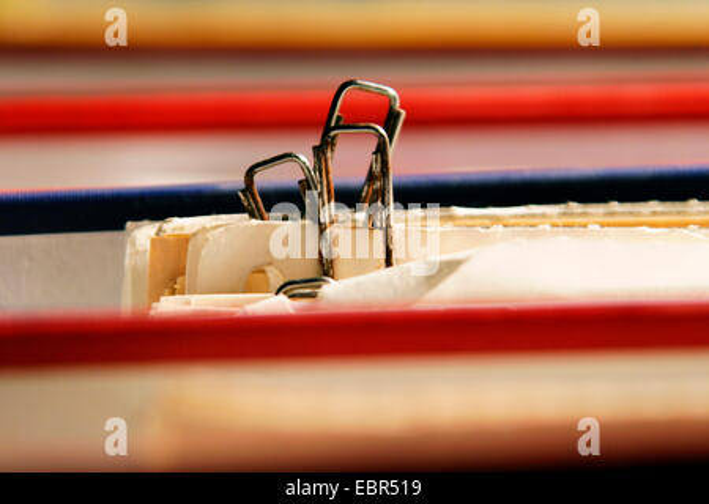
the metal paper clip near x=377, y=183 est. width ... 9 mm
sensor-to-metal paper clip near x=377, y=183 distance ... 137 mm
